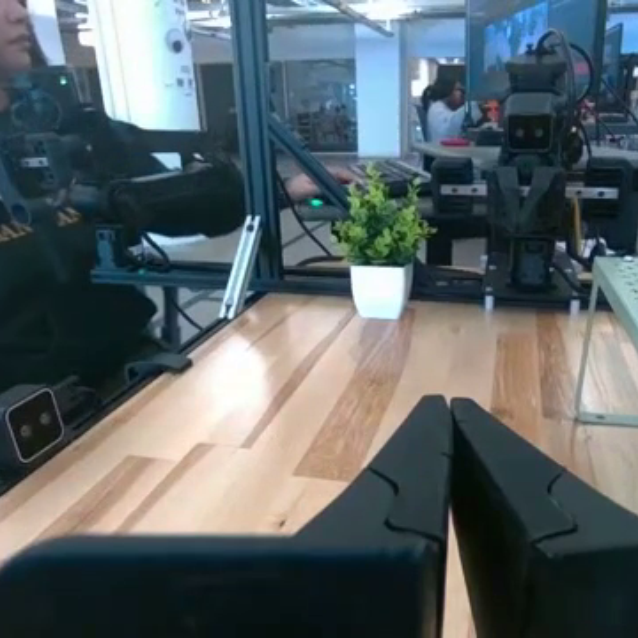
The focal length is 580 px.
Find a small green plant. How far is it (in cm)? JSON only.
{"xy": [383, 231], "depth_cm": 65.7}
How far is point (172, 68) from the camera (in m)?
3.774
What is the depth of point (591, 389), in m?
0.528
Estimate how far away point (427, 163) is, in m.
0.606
